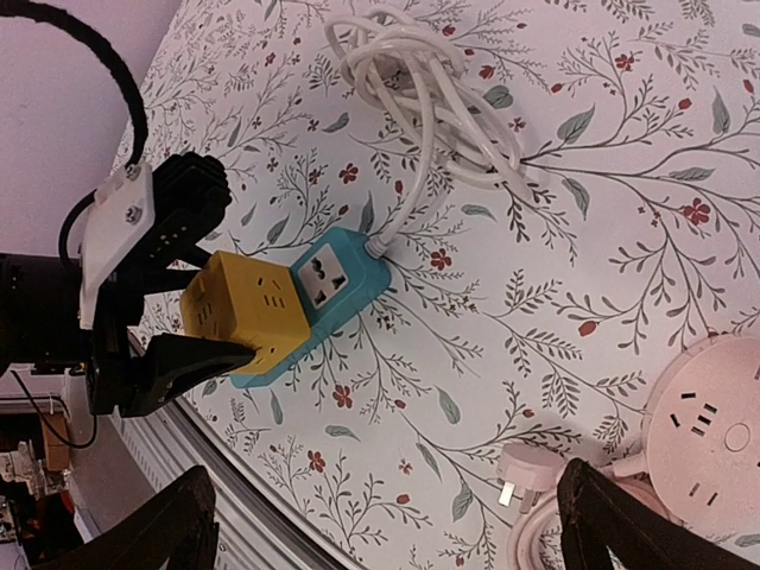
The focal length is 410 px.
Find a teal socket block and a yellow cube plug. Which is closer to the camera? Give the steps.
Teal socket block: at (339, 278), depth ~ 26.3 cm
Yellow cube plug: at (241, 299), depth ~ 22.7 cm
Comparison: 22.7 < 26.3
Answer: yellow cube plug
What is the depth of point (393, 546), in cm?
25.6
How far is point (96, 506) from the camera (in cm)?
57.5
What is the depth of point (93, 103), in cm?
55.9
